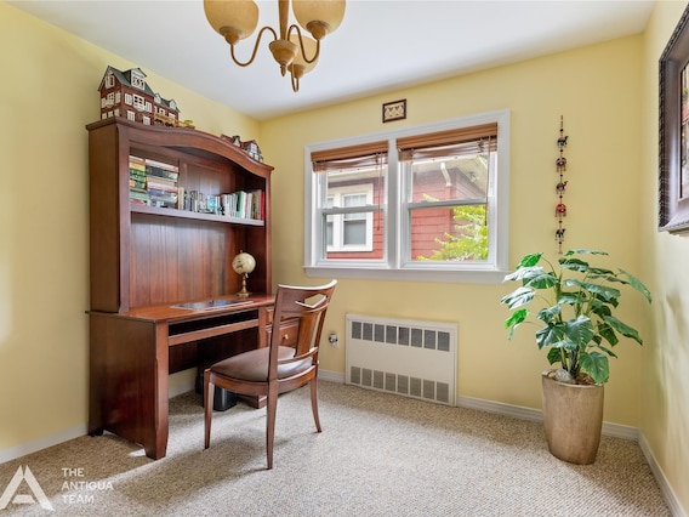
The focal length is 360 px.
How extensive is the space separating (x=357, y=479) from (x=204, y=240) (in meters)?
2.10

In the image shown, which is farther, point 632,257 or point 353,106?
point 353,106

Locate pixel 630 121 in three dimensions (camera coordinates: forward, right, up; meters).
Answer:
(2.07, 1.72, 0.82)

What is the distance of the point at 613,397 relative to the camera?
7.00 feet

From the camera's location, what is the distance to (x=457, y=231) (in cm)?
270

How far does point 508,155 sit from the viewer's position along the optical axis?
241 cm

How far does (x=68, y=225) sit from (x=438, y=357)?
2.56 m

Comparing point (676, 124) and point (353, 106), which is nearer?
point (676, 124)

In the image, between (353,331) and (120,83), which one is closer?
(120,83)

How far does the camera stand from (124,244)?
2.13m

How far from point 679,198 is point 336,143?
92.8 inches

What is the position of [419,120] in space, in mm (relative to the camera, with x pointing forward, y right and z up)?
(2761, 586, 1071)

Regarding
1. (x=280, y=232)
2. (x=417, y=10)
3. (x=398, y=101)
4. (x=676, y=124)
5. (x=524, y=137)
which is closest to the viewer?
(x=676, y=124)

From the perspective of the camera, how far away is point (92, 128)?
7.30 ft

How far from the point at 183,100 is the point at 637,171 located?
322 cm

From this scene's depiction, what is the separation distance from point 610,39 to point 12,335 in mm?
3823

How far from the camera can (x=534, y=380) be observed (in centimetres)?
235

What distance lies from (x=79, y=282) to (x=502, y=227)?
9.02 feet

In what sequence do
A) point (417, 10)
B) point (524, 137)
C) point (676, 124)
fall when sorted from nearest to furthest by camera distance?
point (676, 124)
point (417, 10)
point (524, 137)

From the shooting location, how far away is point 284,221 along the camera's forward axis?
11.3 ft

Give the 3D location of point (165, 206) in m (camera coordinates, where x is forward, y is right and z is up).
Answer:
(2.51, -1.22, 0.35)

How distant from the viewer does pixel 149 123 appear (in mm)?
2306

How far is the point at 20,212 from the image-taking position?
2032 millimetres
